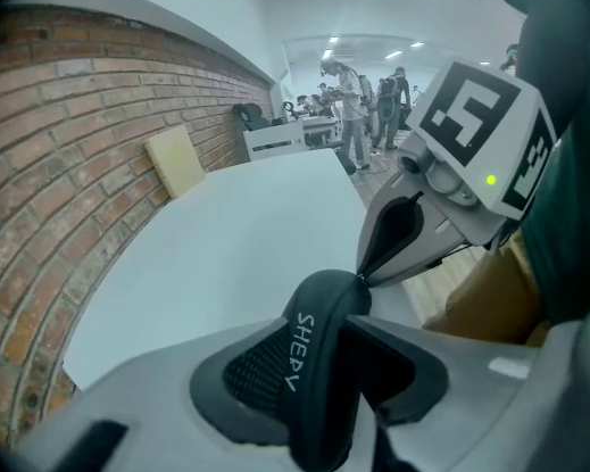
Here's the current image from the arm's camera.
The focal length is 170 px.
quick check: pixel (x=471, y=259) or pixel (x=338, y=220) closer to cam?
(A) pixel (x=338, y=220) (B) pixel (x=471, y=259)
(A)
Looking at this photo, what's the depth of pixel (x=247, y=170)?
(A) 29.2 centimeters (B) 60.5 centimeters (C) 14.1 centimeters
(B)
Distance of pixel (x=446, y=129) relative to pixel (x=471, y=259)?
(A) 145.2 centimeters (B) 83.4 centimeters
(A)
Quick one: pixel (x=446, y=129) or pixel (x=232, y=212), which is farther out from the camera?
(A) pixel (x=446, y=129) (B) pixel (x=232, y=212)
(B)
